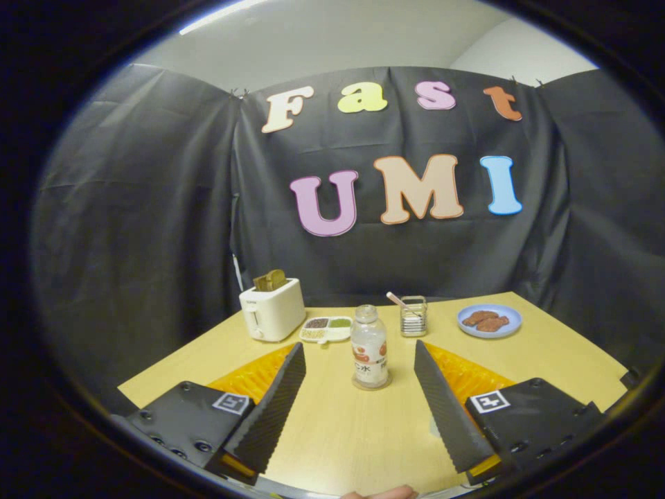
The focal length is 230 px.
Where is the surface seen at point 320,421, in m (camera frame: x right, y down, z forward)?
(-0.037, 0.333, 0.279)

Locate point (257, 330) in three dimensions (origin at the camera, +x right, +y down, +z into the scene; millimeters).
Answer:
(-216, 251, 571)

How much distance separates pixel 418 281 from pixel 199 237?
91.3 centimetres

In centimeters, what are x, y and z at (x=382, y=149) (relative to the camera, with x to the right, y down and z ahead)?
(18.1, -45.3, 79.3)

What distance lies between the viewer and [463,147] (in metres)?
0.71

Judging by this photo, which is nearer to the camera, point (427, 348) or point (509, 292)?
point (427, 348)

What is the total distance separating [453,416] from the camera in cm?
5.5

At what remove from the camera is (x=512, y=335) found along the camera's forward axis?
394 mm

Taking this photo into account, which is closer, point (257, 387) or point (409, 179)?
point (257, 387)

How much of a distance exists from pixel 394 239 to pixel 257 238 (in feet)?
1.94

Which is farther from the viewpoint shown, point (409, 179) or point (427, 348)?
point (409, 179)

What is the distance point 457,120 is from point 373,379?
1064 millimetres

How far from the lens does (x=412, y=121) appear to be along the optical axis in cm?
74.9

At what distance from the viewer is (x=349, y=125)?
0.82 metres

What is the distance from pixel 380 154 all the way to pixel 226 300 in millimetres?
951

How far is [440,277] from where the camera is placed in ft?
2.65

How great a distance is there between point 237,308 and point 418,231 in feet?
2.88

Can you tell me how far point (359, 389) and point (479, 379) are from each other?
1.203 ft

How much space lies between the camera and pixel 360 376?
35.0 centimetres

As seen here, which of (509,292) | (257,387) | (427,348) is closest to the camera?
(257,387)

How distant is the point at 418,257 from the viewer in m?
0.82

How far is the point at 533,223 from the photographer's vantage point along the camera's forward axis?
0.65 meters

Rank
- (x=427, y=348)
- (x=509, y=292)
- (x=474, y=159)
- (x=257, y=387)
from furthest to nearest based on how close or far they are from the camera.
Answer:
(x=474, y=159) → (x=509, y=292) → (x=427, y=348) → (x=257, y=387)
